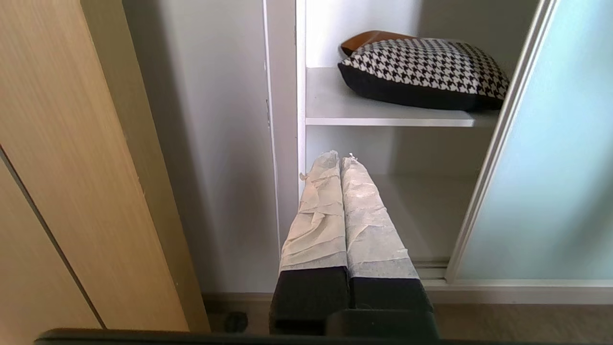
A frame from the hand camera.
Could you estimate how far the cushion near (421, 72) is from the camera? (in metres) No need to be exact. 0.71
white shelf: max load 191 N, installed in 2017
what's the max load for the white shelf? 191 N
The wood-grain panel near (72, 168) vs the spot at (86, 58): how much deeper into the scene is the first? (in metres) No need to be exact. 0.07
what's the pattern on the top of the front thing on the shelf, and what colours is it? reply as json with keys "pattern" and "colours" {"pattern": "houndstooth", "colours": ["black", "white"]}
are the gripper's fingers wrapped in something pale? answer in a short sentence yes, both fingers are wrapped in whitish tape or a similar material.
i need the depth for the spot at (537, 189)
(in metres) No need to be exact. 0.71
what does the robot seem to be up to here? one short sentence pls it seems to be reaching toward an open cupboard, maybe to pick up or put away a cushion.
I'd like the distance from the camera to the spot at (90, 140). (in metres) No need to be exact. 0.28
